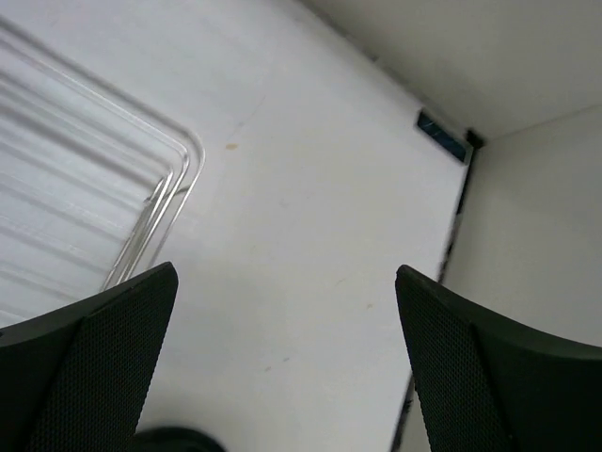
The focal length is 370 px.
[request] Please report the distance between the lens and the spot at (190,435). Reply in plain English.
[reply] The camera is separated from the spot at (190,435) by 324 mm.
[request] How far does the camera sit from the spot at (439,67)? Reply in plain English.
[reply] Seen from the camera, the spot at (439,67) lies at a depth of 478 mm.
[request] Can you estimate how far the spot at (345,363) is from the spot at (190,435)? Reply in plain English.
[reply] The spot at (190,435) and the spot at (345,363) sit about 179 mm from each other.
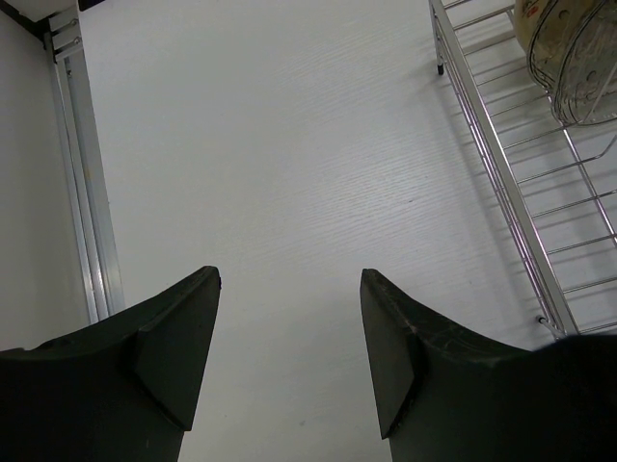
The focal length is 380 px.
[request] Please report the distance between the lens and the spot at (534,141). Reply in plain English.
[reply] The camera is separated from the spot at (534,141) by 322 mm.
[request] How far does the camera sit from the spot at (146,207)? Reply in plain English.
[reply] Seen from the camera, the spot at (146,207) lies at a depth of 405 mm.
[request] Can you estimate how far the spot at (534,141) is from the spot at (608,239)? Reply in plain English.
[reply] The spot at (608,239) and the spot at (534,141) sit about 98 mm from each other.
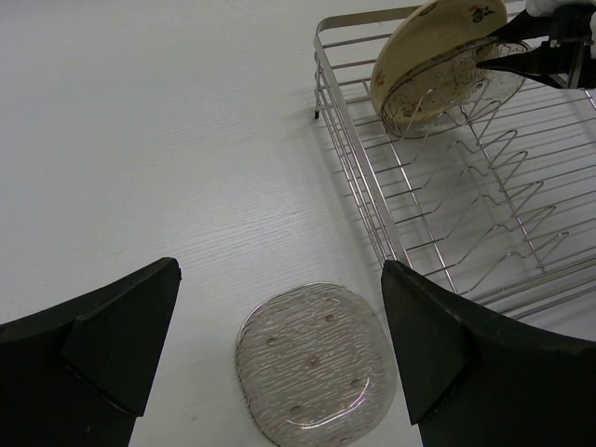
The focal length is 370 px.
[request] Please report the distance between the lens and the spot at (147,204). Reply in plain English.
[reply] The camera is separated from the spot at (147,204) by 380 mm.
[request] How far does the camera sit from the spot at (313,426)? Reply in plain English.
[reply] Seen from the camera, the spot at (313,426) lies at a depth of 335 mm.
[request] Can you estimate how far the spot at (357,118) is from the spot at (238,93)? Reply in plain English.
[reply] The spot at (238,93) and the spot at (357,118) sit about 145 mm from each other.
